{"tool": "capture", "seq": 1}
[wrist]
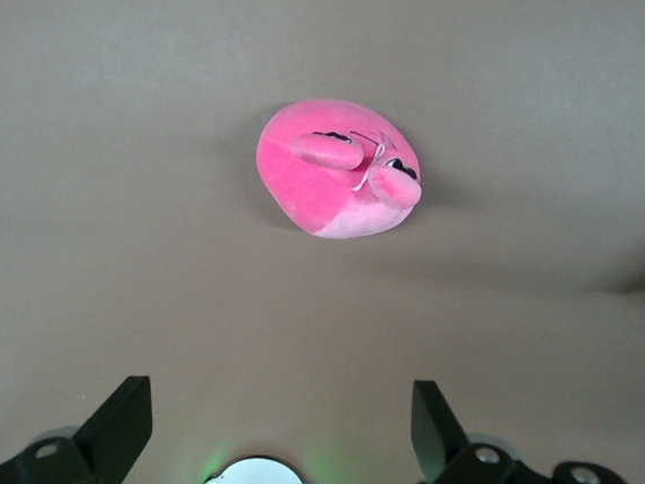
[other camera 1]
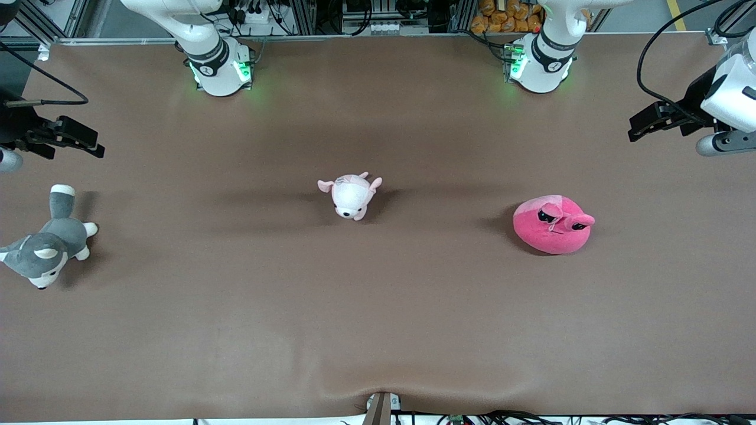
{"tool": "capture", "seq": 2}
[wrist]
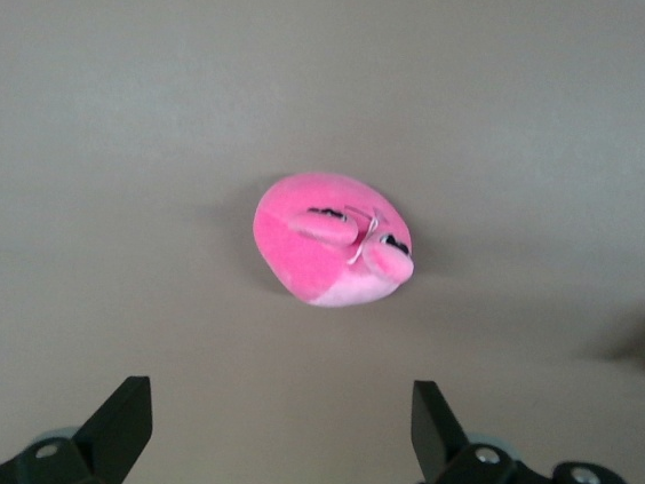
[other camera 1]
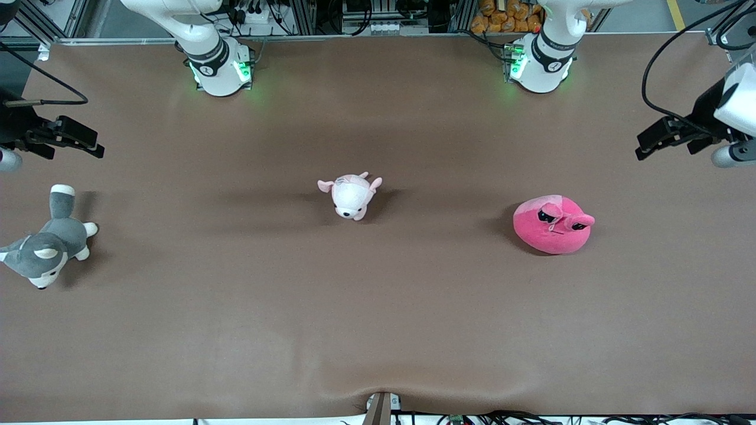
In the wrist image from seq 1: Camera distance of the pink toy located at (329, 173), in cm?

Approximately 41.8 centimeters

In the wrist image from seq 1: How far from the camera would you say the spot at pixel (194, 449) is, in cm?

Approximately 67.7 centimeters

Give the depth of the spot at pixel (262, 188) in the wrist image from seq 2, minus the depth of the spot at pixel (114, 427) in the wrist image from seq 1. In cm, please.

43.9 centimeters

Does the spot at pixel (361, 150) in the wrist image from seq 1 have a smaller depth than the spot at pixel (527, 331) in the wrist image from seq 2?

Yes

